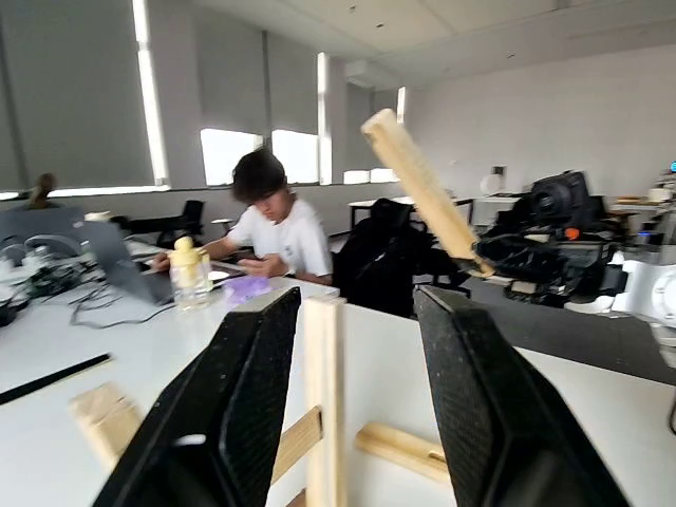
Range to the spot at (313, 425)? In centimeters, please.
26.7
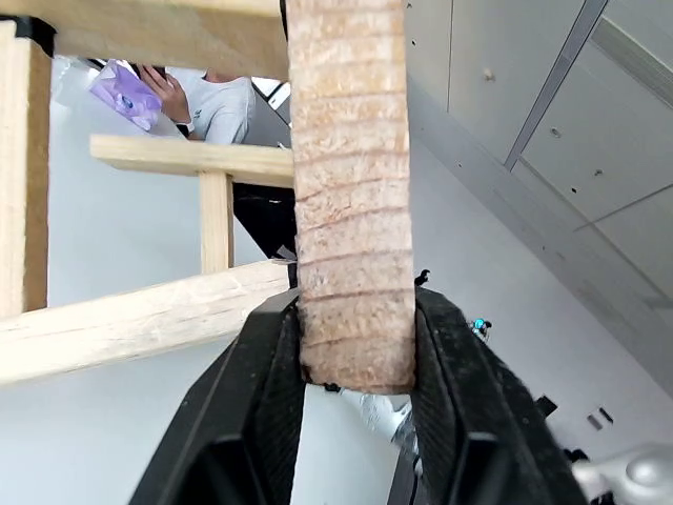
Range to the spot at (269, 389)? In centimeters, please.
6.1
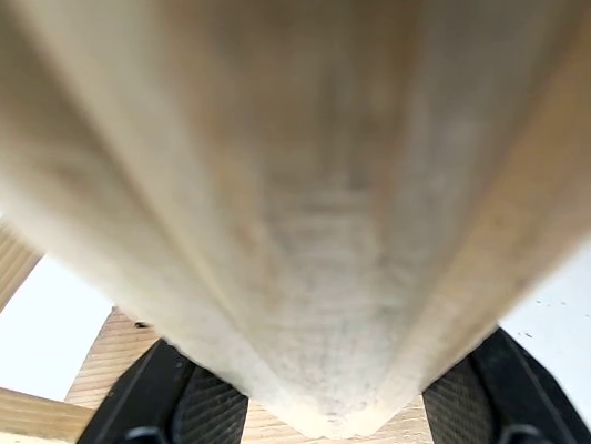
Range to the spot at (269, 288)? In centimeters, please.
4.9
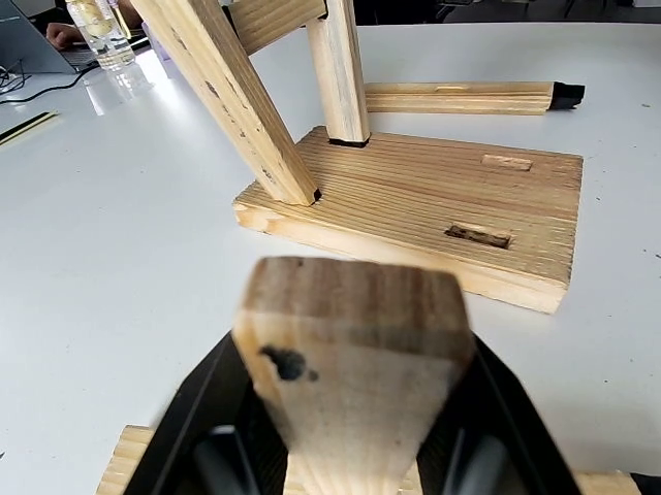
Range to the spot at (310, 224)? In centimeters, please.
20.3
